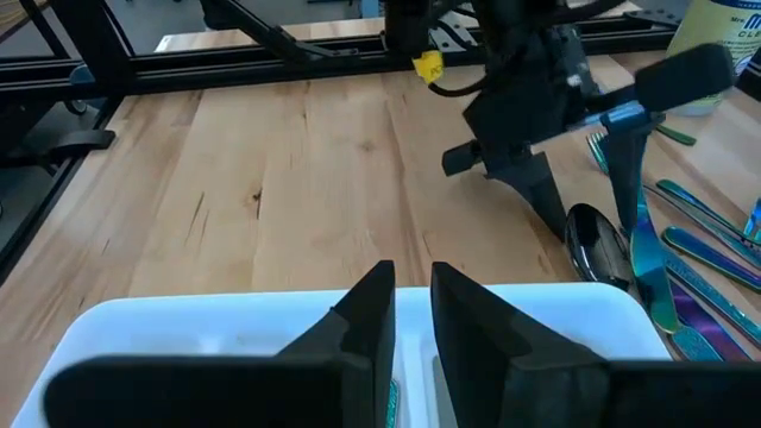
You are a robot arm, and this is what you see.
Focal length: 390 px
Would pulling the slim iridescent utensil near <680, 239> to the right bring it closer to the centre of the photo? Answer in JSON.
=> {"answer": "no"}
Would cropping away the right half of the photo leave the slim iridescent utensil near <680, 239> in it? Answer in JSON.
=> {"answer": "no"}
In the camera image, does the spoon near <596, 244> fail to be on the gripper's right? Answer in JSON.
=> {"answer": "no"}
